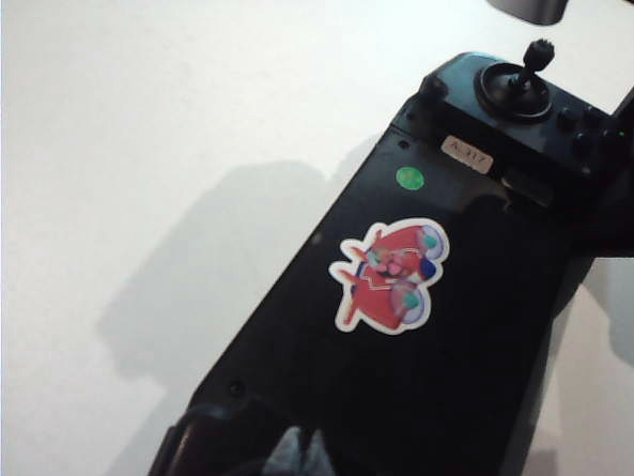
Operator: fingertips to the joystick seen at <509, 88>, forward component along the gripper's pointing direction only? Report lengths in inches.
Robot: About 5.1 inches.
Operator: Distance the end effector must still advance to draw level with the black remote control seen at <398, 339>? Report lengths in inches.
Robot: About 1.9 inches.
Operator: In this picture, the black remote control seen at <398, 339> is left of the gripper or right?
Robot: Right.
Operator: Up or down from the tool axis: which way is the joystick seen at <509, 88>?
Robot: Up.
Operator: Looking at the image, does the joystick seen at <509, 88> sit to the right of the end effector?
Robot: Yes.
